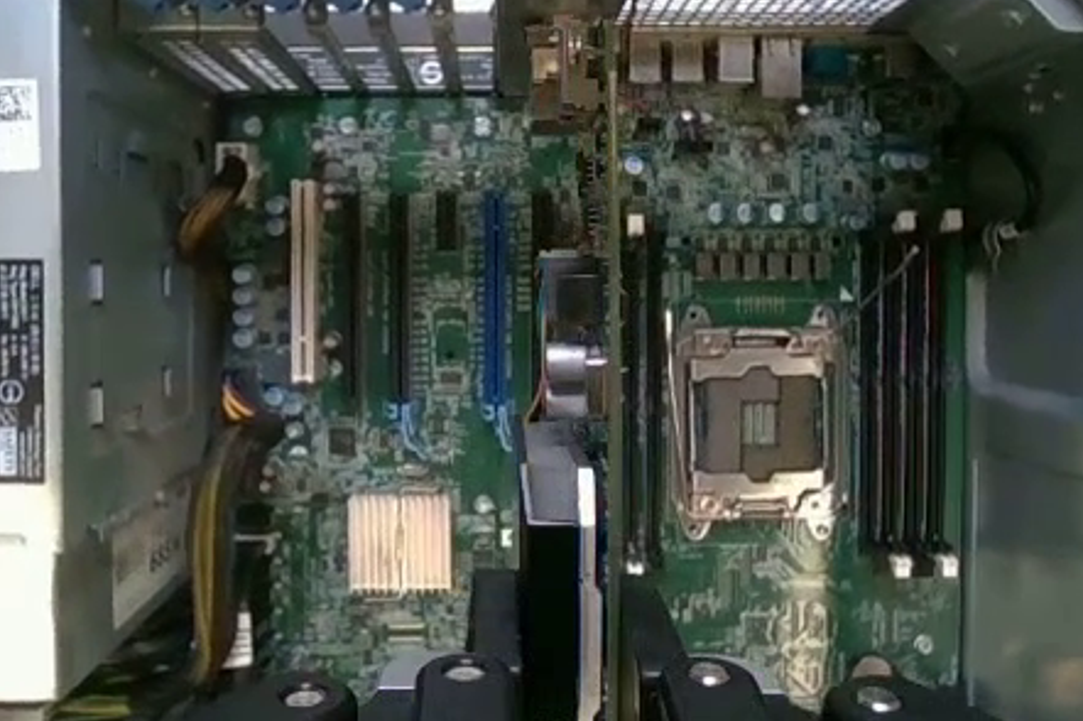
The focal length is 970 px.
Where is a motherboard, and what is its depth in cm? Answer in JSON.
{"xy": [405, 234], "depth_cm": 41.5}
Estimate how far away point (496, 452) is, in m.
0.420
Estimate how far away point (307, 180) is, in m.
0.404
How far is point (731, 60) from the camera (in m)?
0.389
